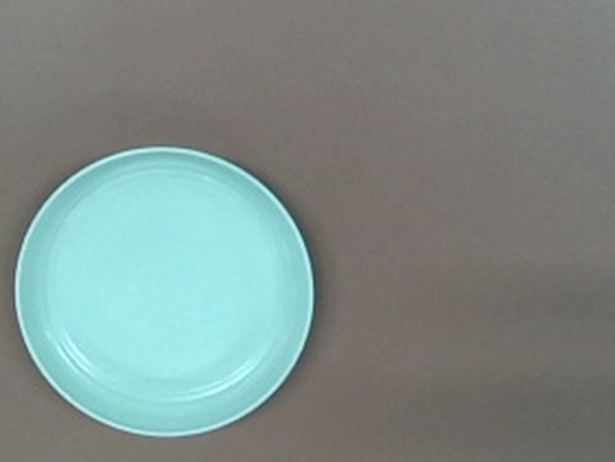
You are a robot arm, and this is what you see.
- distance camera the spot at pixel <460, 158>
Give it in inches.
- I'd estimate 22.9 in.
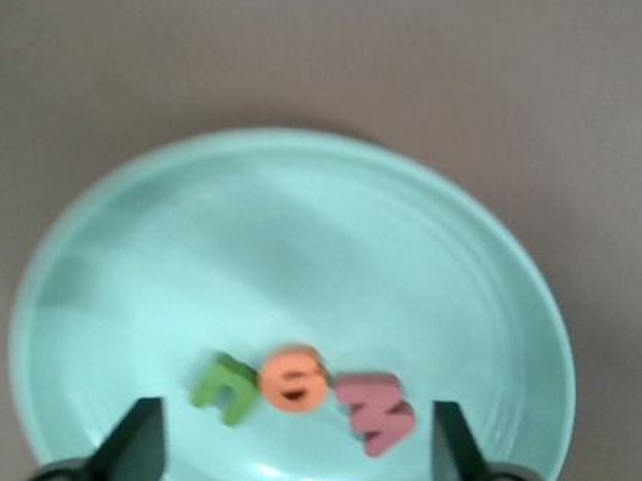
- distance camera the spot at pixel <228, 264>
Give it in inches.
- I'd estimate 7.9 in.
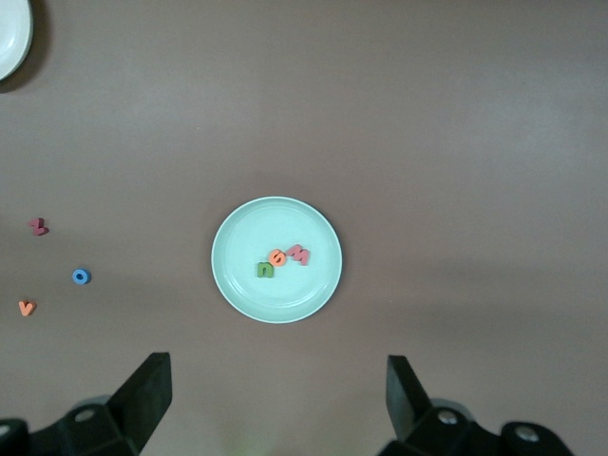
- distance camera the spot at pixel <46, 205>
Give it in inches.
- I'd estimate 23.0 in.
